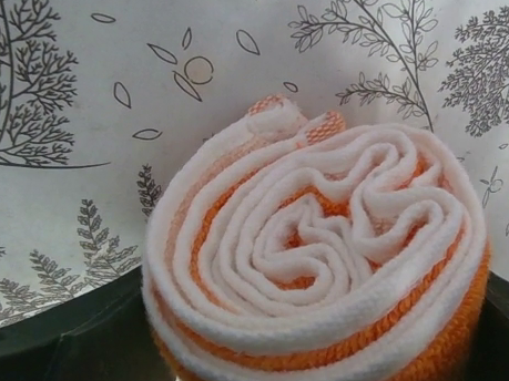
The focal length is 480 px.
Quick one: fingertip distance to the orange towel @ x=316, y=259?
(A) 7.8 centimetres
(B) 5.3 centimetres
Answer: (B) 5.3 centimetres
